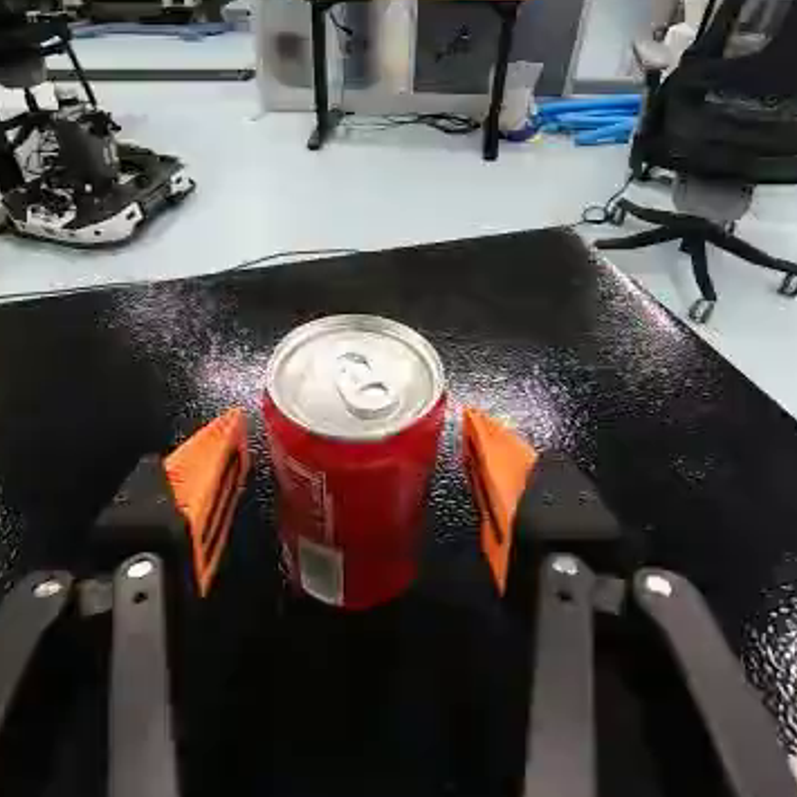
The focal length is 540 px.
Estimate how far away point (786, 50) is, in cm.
129.6
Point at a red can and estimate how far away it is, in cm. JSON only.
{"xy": [355, 398], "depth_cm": 15.2}
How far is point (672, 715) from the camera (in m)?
0.101
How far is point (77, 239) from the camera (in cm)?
189.5
